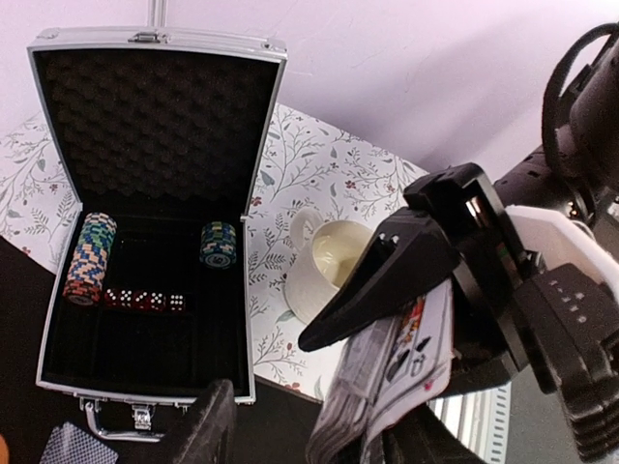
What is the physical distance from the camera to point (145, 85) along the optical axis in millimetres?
228

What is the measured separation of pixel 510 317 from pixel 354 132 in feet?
2.03

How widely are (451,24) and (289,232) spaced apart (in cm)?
45.5

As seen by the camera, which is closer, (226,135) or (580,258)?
(580,258)

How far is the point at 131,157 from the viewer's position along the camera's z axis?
0.953 ft

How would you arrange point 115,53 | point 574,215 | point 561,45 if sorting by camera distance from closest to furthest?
point 574,215
point 115,53
point 561,45

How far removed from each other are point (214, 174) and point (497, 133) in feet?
1.82

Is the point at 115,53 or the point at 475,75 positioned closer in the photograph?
the point at 115,53

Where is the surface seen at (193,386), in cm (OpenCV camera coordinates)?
(-10.2, 14.3, 26.2)

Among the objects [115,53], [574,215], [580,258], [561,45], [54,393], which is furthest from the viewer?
[561,45]

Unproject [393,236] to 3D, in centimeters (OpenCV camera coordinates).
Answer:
(3.8, 0.4, 14.3)

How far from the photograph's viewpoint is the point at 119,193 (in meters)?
0.33

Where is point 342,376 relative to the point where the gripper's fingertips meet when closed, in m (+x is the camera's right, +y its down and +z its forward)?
(0.012, -0.001, 0.011)

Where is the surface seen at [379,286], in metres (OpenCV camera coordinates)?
(0.028, 0.022, 0.123)

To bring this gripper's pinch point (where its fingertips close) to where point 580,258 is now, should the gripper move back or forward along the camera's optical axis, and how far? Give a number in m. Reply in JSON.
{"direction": "back", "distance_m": 0.023}

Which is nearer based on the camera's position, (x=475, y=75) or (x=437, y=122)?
(x=475, y=75)

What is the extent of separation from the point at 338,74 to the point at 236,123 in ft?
1.34

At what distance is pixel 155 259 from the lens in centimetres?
33.5

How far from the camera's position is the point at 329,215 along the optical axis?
46.7 cm

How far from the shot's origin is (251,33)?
58.8 cm

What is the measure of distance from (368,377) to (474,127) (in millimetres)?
632

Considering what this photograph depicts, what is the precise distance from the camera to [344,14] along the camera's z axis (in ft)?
1.68

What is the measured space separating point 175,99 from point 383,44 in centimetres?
44.4

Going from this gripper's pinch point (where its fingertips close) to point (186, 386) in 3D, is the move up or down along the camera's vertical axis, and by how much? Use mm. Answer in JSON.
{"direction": "down", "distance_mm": 91}

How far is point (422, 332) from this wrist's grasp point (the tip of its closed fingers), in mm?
41

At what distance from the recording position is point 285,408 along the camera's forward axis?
0.29 m

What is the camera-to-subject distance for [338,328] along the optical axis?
130 mm
